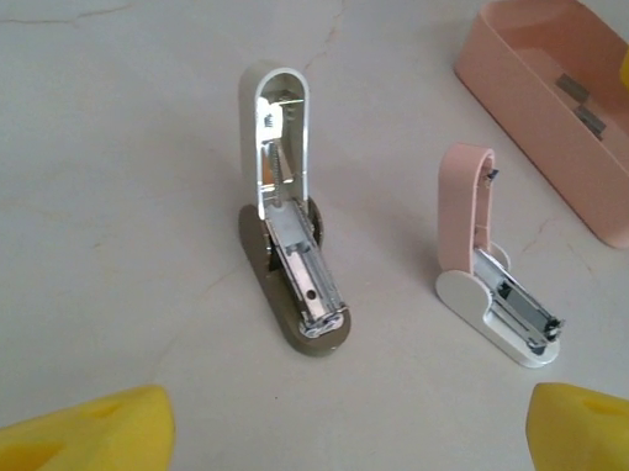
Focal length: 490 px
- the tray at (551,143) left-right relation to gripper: Right
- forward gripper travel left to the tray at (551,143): 8 inches
